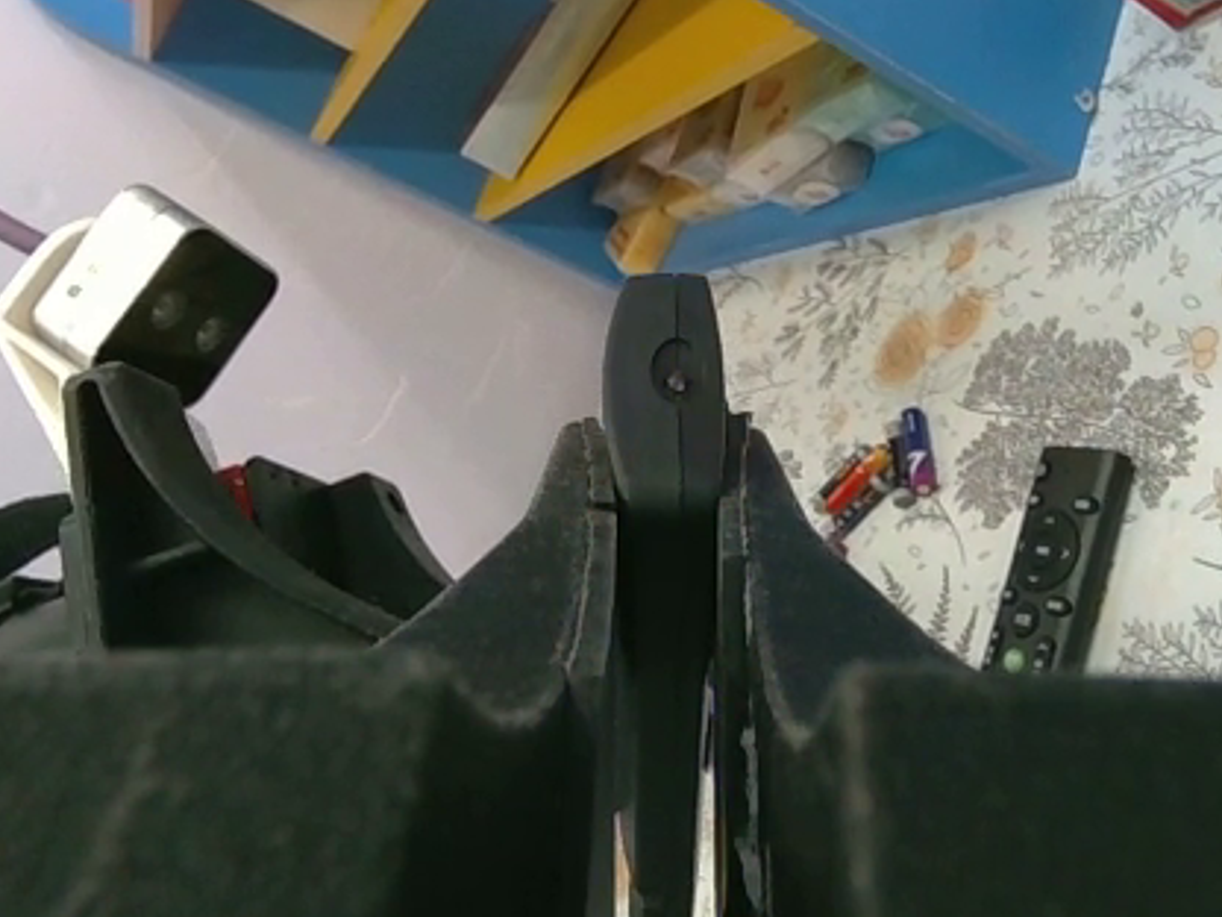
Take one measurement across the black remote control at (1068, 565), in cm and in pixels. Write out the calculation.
Real size ≈ 3.2 cm
Edges: (1019, 552), (1107, 576)
Apparent size = √((1107 − 1019)² + (576 − 552)²) = 91 px
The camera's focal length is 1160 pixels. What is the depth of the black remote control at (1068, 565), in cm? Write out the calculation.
Distance = focal length × real size ÷ apparent size = 1160 × 3.2 ÷ 91 = 40.8 cm
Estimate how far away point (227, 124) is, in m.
0.827
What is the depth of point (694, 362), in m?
0.127
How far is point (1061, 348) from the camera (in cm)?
46.2
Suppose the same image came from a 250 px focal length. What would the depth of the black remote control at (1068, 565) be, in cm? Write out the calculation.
Distance = focal length × real size ÷ apparent size = 250 × 3.2 ÷ 91 = 8.8 cm
